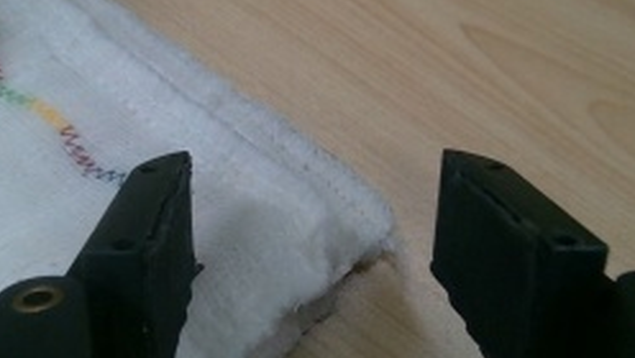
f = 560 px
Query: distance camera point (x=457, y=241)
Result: 9.2 cm
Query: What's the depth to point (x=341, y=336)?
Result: 11.9 cm
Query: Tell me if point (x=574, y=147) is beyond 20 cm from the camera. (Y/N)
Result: N
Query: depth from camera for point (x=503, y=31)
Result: 16.0 cm
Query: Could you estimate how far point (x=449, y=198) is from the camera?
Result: 9.4 cm
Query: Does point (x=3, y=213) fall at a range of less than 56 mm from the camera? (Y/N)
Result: N
